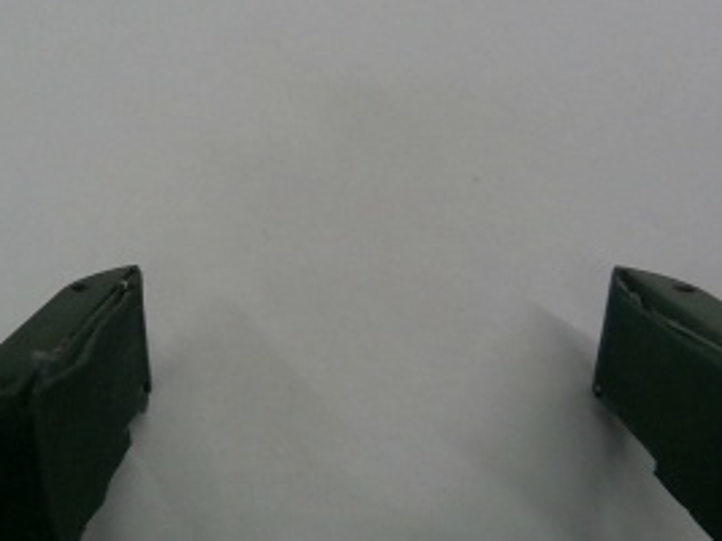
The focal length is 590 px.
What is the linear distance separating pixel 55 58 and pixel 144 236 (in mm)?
60

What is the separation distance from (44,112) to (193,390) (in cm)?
7.9

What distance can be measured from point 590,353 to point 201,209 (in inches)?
3.23

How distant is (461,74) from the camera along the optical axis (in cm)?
14.6

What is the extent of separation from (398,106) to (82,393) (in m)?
0.099

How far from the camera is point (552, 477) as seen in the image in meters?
0.101

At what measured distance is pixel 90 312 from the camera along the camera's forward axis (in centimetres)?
7.1

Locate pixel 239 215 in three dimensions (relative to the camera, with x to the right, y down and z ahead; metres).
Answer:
(-0.026, -0.012, 0.122)

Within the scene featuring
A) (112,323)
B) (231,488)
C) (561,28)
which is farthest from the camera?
(561,28)

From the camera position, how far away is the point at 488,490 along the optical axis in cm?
9.9

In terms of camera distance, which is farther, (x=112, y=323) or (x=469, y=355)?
(x=469, y=355)

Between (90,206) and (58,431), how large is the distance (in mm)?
73

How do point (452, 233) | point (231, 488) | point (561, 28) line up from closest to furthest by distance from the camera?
point (231, 488), point (452, 233), point (561, 28)

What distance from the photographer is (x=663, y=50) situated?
15.6 centimetres

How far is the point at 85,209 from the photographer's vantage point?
0.120 metres

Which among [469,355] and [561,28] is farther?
[561,28]

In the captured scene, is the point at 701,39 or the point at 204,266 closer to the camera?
the point at 204,266

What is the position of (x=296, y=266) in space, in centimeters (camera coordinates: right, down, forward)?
(-1.3, -0.1, 11.7)

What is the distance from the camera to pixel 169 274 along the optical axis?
11.5 centimetres

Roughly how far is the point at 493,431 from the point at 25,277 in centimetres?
9.4

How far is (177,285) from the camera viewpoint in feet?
0.373

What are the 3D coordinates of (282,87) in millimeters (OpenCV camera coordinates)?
(-19, -44, 140)

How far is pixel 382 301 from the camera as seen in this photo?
11.5cm
